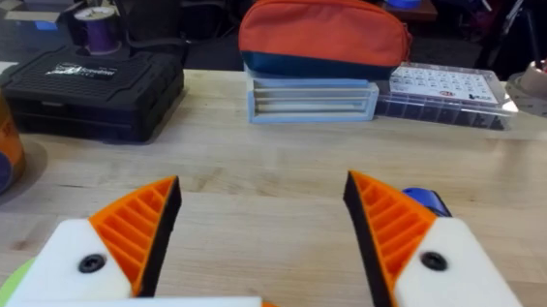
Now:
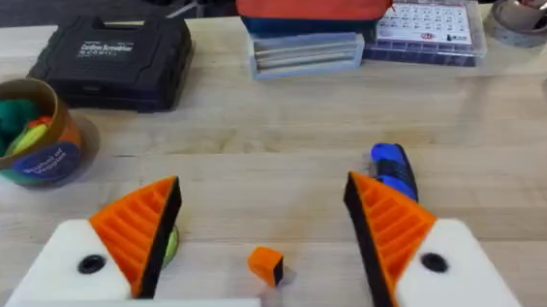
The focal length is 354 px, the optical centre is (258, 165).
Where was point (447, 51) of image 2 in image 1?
[472, 108]
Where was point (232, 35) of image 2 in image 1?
[230, 84]
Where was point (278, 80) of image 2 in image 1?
[278, 126]
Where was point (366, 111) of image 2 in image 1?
[384, 162]
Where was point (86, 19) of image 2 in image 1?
[71, 48]
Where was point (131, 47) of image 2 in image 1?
[113, 72]
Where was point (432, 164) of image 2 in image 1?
[478, 224]
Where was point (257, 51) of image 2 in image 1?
[256, 88]
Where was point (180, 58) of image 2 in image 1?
[168, 92]
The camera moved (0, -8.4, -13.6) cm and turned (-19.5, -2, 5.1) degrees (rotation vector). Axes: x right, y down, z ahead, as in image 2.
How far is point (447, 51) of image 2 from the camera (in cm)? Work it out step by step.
In image 1: (472, 108)
Lens distortion: small
Without the rotation = (472, 108) rotated by (19.5, 2, -5.1) degrees = (508, -56)
Parallax in y = -56 − 51 = -107 px
Pixels from centre = -56 − 165 = -221 px
Depth = (focal length × move down − pixels from centre × move ahead) / parallax = (354 × (-8.4) − (-221) × (-13.6)) / (-107) = (-2973.6 − 3005.6) / (-107) = -5979.2 / (-107) = 55.9 cm
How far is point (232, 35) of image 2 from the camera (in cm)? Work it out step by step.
In image 1: (230, 84)
Lens distortion: small
Without the rotation = (230, 84) rotated by (19.5, 2, -5.1) degrees = (225, -56)
Parallax in y = -56 − 35 = -91 px
Pixels from centre = -56 − 165 = -221 px
Depth = (focal length × move down − pixels from centre × move ahead) / parallax = (354 × (-8.4) − (-221) × (-13.6)) / (-91) = (-2973.6 − 3005.6) / (-91) = -5979.2 / (-91) = 65.7 cm
